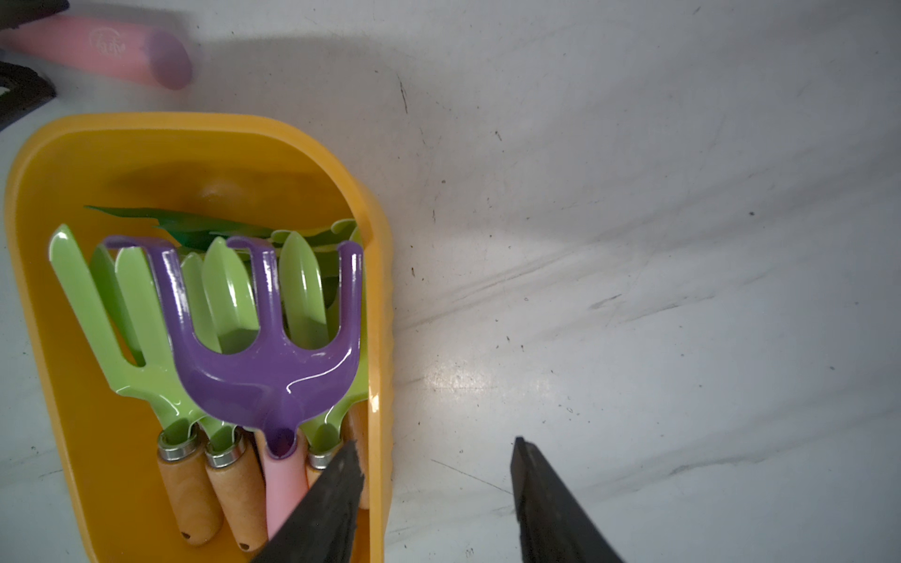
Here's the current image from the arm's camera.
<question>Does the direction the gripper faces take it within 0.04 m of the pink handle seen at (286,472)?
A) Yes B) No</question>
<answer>B</answer>
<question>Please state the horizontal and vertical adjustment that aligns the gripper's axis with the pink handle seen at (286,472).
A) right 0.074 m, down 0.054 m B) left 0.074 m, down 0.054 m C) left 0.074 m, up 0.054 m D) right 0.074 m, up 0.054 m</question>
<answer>B</answer>
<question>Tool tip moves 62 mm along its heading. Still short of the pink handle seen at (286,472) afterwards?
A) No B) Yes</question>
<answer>A</answer>
